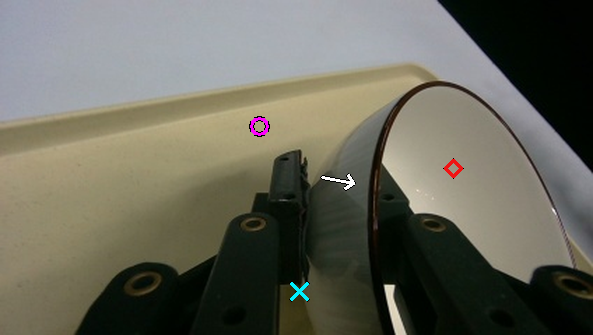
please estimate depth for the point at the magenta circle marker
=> Roughly 0.183m from the viewpoint.
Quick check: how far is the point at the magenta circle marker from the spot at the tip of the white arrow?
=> Roughly 0.111m in a straight line.
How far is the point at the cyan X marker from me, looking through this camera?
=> It's roughly 0.131m from the lens.
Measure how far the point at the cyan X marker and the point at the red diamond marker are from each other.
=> That's roughly 0.109m.
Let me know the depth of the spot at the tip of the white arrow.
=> Roughly 0.083m from the viewpoint.
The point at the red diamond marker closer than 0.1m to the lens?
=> no
